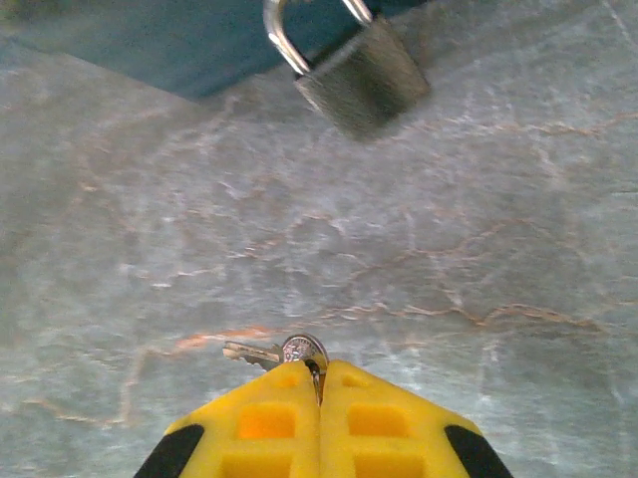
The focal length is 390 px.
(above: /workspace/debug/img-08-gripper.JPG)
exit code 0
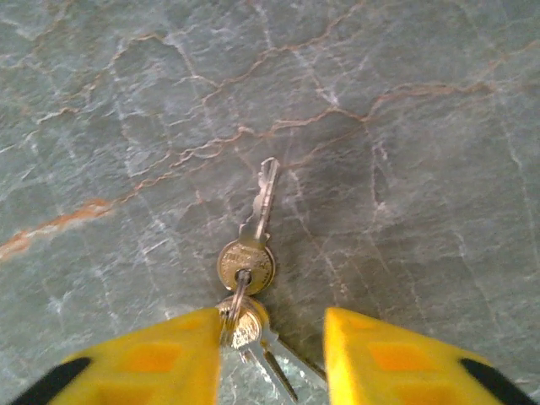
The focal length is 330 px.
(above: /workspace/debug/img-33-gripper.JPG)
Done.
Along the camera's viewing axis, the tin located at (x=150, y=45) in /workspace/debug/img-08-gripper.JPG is 0.123 m out.
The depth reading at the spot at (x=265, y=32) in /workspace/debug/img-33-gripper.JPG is 0.088 m.
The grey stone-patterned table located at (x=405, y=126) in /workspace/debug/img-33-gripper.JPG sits 0.084 m from the camera.
